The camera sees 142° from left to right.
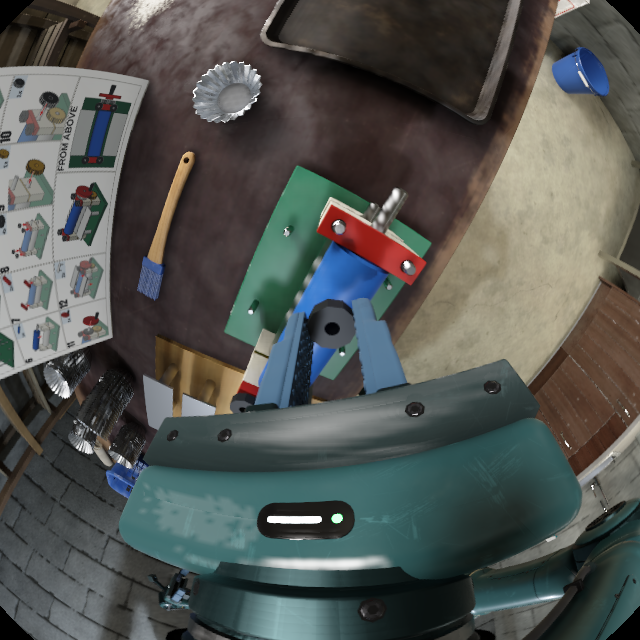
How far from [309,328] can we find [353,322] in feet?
0.081

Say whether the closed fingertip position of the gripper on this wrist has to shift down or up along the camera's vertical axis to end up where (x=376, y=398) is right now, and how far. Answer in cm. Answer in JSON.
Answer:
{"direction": "down", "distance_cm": 2.0}

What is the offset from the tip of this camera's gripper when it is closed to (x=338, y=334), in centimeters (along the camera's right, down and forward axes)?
(0.3, 0.8, -0.8)

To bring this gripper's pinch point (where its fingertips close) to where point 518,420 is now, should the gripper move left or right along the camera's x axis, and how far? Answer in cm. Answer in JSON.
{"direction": "right", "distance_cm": 3.8}

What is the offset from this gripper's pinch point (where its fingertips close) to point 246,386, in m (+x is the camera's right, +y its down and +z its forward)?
(-0.078, 0.064, 0.086)

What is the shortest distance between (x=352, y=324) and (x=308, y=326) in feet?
0.080

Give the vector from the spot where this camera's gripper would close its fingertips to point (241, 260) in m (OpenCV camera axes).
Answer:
(-0.103, -0.073, 0.149)

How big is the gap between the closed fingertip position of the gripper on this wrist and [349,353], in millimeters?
197

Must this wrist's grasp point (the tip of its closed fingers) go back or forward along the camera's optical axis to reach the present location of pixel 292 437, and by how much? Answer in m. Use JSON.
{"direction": "back", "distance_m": 0.094}

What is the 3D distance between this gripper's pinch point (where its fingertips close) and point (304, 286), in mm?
99

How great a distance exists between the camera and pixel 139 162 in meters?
0.232

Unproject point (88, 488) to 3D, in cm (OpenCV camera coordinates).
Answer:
(-140.8, 102.5, 87.1)

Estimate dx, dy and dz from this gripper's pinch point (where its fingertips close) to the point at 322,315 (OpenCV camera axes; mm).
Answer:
(-6, -3, -13)

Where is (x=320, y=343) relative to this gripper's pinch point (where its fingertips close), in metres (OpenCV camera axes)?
(-0.007, 0.013, -0.004)

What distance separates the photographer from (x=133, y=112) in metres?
0.188

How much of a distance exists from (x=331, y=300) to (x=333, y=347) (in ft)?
0.090

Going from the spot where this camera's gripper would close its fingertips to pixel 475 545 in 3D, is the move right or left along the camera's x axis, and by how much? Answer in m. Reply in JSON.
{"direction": "right", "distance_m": 0.018}

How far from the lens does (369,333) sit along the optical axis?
11.0cm

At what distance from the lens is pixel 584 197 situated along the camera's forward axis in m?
0.832

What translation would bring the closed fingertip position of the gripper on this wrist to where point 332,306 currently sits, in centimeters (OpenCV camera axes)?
(-0.1, -0.7, -1.5)
